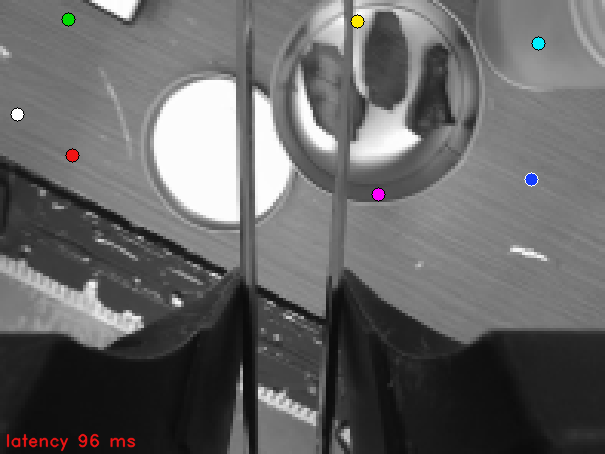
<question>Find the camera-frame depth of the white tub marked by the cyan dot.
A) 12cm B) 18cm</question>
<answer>B) 18cm</answer>
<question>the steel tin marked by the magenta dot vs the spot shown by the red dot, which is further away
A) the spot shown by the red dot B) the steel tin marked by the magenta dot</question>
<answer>A) the spot shown by the red dot</answer>
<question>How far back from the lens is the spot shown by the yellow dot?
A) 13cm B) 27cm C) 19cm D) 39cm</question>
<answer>B) 27cm</answer>
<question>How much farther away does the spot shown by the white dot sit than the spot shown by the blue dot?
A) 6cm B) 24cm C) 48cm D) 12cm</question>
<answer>A) 6cm</answer>
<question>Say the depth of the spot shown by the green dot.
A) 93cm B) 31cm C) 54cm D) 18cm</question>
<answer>B) 31cm</answer>
